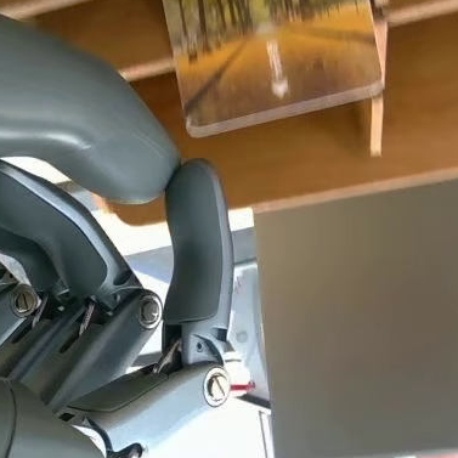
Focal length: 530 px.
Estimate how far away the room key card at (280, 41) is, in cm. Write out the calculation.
Physical span ≈ 6.1 cm
Endpoints: (174, 62), (381, 22)
Span in the image = sqrt((381 - 174)^2 + (62 - 22)^2) = 211 px
Depth = focal length * physical span / span in the image = 530 * 6.1 / 211 = 15.3 cm
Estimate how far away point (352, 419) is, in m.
0.274
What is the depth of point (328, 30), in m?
0.152
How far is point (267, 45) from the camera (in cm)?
15.7
